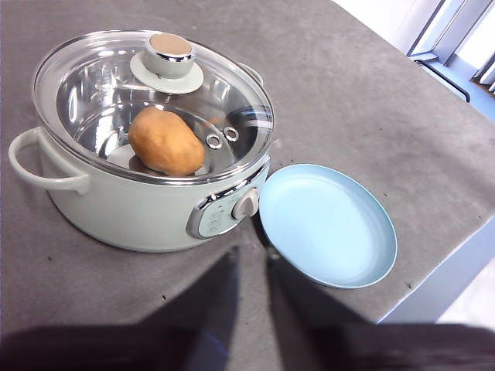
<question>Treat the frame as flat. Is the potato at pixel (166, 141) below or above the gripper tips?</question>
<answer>above</answer>
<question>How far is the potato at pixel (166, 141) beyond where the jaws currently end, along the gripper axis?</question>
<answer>0.247 m</answer>
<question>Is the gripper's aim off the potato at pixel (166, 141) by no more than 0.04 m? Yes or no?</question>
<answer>no</answer>
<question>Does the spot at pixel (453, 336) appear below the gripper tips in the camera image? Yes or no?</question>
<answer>yes</answer>
